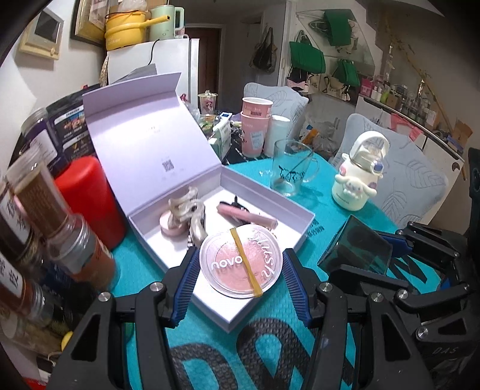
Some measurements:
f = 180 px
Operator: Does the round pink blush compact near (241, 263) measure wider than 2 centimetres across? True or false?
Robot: True
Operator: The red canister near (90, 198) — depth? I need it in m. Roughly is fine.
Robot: It's about 0.20 metres away.
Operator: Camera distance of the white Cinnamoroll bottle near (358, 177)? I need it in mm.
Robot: That's 326 millimetres.
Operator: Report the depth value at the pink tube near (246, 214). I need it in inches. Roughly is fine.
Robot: Depth: 12 inches.
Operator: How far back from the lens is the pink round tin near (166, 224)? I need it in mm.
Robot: The depth is 296 millimetres.
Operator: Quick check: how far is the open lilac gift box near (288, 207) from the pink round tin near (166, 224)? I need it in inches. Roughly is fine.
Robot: Looks like 9 inches.
